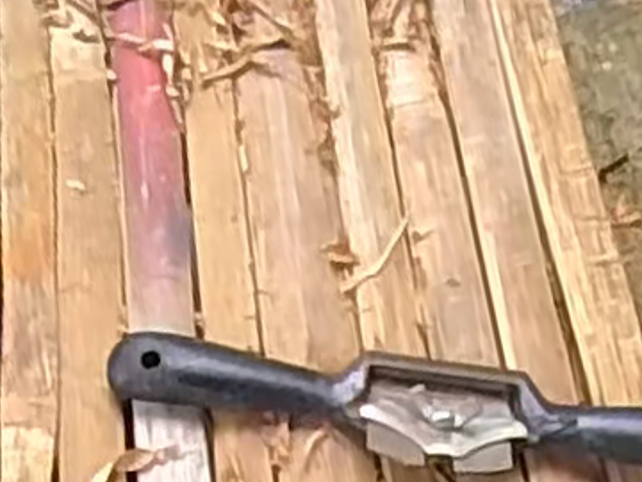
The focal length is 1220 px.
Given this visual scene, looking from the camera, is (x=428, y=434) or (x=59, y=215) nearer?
(x=428, y=434)

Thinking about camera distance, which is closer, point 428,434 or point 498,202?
point 428,434

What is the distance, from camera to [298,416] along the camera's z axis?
0.377m

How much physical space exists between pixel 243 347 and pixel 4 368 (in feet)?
0.249

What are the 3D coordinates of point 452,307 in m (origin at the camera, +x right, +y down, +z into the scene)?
(0.042, 0.022, 0.402)

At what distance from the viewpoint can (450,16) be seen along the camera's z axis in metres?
0.457

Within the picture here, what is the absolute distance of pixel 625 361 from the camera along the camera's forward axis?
397 mm

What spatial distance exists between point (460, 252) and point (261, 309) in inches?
2.77

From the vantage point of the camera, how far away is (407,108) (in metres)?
0.437

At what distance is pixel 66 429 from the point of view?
0.371 meters

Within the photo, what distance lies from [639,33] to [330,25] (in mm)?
595

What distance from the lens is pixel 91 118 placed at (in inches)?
16.66

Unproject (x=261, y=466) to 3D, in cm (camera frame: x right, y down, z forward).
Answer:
(-1.9, 6.9, 37.2)

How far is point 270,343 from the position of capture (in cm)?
39.1

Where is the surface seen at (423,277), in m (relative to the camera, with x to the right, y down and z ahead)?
(0.033, 0.012, 0.407)

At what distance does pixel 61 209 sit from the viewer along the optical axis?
40.6 cm

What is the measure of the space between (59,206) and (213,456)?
10.1 centimetres

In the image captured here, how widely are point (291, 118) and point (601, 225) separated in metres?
0.112

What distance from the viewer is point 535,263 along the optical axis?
41.3 cm

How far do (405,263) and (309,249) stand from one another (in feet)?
0.106
